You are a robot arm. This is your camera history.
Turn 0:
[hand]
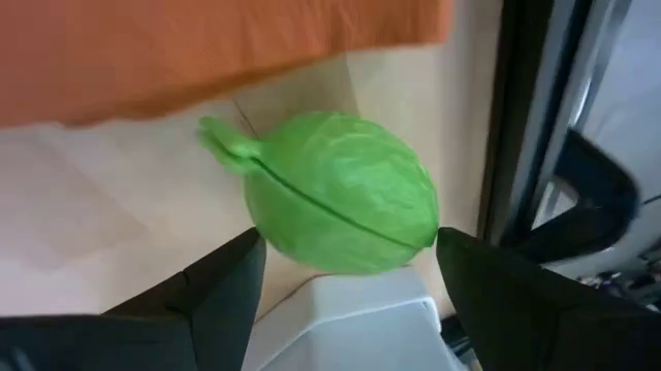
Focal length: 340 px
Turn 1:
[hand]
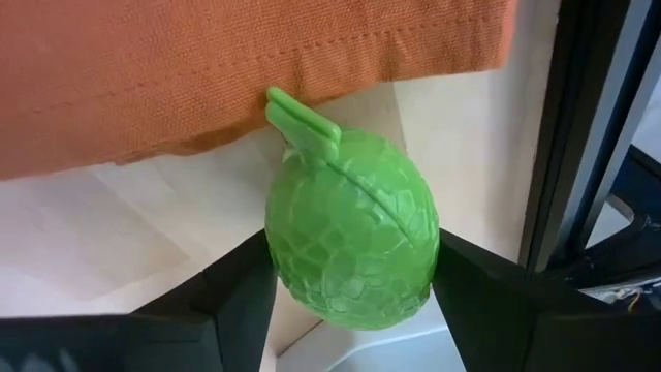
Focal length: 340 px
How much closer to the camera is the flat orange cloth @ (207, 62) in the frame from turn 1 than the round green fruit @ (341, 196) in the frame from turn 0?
0.8 inches

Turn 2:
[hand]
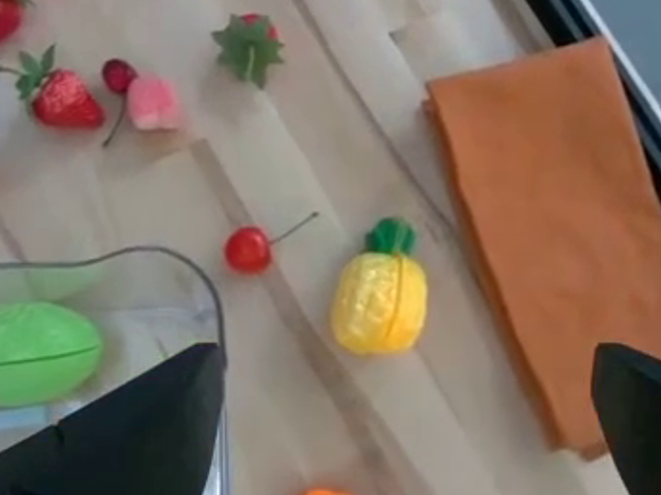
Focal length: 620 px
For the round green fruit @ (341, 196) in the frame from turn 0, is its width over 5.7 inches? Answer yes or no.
no

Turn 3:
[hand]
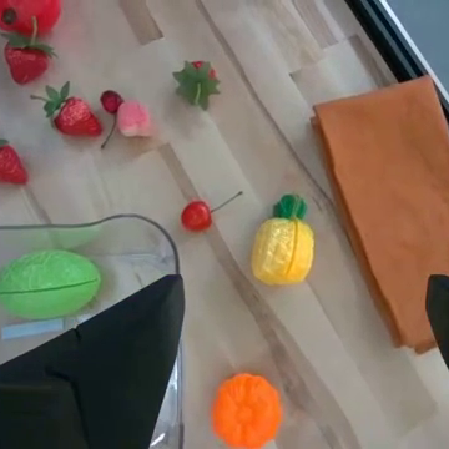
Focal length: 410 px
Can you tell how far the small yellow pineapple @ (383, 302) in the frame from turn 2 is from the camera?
12.3 inches

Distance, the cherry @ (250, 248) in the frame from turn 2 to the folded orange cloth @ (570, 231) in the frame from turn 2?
7.4 inches

